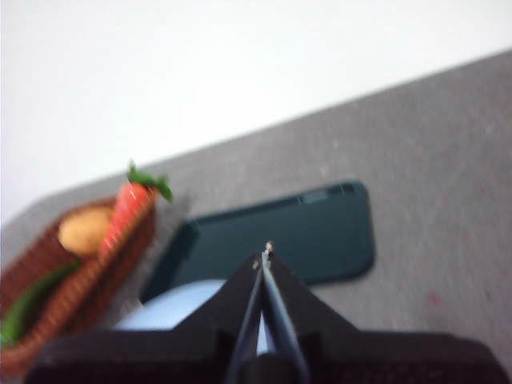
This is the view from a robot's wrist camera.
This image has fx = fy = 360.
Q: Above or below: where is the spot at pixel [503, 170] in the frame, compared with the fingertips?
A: above
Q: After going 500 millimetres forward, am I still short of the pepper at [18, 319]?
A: no
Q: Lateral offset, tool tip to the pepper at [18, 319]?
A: 28.1 centimetres left
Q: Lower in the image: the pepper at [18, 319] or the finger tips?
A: the pepper at [18, 319]
